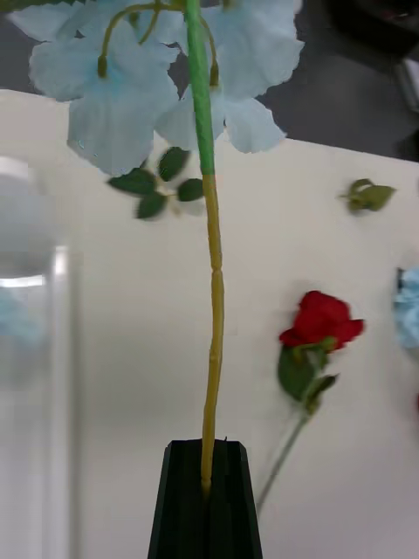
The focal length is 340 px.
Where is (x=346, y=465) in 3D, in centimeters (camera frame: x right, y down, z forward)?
(16.8, 22.4, 41.0)

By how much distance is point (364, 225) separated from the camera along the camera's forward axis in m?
0.567

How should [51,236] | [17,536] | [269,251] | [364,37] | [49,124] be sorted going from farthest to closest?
[364,37] > [269,251] > [49,124] > [51,236] > [17,536]

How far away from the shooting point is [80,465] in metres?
0.301

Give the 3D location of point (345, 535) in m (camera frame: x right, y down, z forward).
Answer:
(0.154, 0.288, 0.380)

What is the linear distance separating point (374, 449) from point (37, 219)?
0.486m

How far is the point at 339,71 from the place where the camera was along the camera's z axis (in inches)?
87.02

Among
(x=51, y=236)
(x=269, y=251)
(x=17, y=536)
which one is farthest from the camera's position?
(x=269, y=251)

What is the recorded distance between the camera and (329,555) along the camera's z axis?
365 millimetres

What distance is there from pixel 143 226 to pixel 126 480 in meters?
0.263

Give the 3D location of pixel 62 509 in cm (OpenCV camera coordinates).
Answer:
(-11.0, 17.5, 25.7)

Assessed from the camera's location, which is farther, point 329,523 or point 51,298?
point 329,523

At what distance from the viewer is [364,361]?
0.472 m

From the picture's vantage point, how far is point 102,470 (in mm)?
307

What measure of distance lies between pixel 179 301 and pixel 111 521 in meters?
0.215

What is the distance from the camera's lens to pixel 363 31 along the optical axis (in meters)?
2.328

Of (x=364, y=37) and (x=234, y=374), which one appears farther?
(x=364, y=37)

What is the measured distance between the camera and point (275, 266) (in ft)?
1.513

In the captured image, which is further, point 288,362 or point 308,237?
point 308,237

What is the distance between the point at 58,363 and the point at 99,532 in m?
0.151

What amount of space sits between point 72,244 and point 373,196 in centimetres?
48.7

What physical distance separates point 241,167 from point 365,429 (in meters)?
0.392

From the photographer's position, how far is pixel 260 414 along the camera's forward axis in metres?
0.385
